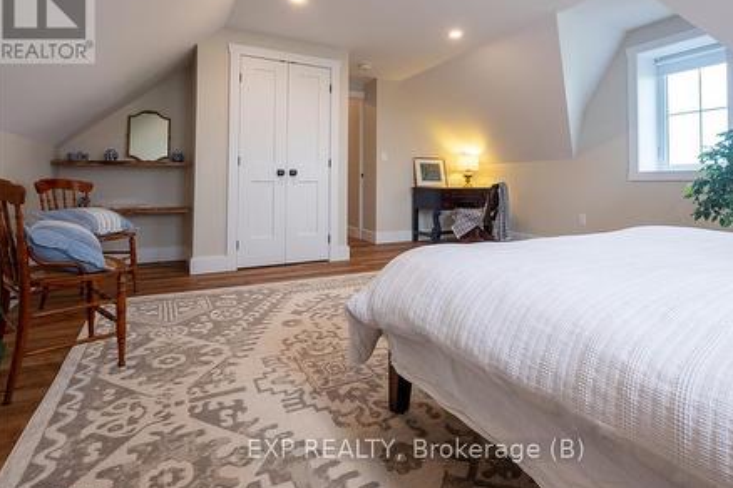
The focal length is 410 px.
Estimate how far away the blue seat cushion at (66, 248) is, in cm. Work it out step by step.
Edge pixels: (26, 234), (103, 252)
Physical size ≈ 32.1 cm
Apparent size = √((103 - 26)² + (252 - 234)²) = 79 px
Distance = focal length × physical size / apparent size = 410 × 32.1 / 79 = 166.6 cm
